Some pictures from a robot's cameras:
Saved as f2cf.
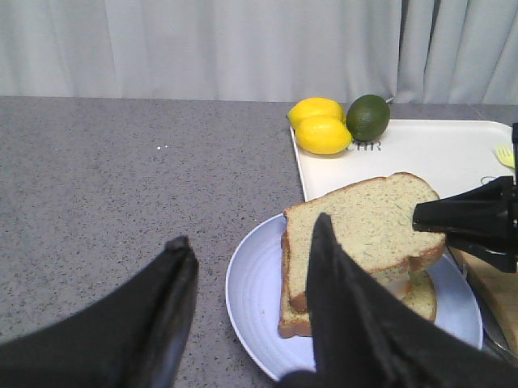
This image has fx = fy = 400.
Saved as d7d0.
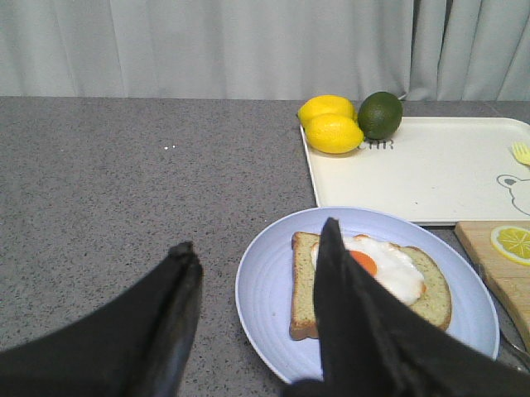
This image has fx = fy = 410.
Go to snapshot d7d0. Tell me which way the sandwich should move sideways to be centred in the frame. left
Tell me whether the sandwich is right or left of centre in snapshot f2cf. right
